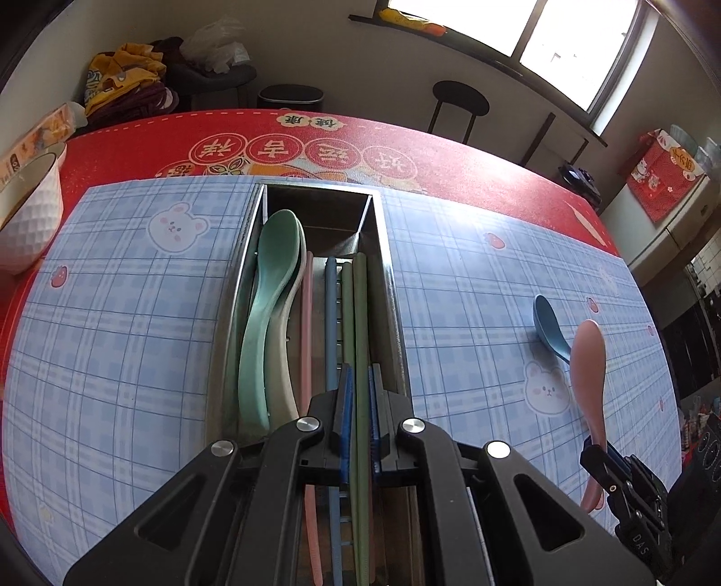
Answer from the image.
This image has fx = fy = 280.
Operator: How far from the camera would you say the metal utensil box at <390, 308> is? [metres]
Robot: Around 0.154 metres.
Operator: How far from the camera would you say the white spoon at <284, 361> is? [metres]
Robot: Around 0.136 metres.
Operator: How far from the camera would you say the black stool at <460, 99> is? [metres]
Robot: Around 0.842 metres.
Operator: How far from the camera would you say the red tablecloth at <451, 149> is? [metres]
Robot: Around 0.397 metres.
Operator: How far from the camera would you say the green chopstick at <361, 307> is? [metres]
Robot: Around 0.184 metres.
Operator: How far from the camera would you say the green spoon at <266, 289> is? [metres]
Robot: Around 0.159 metres.
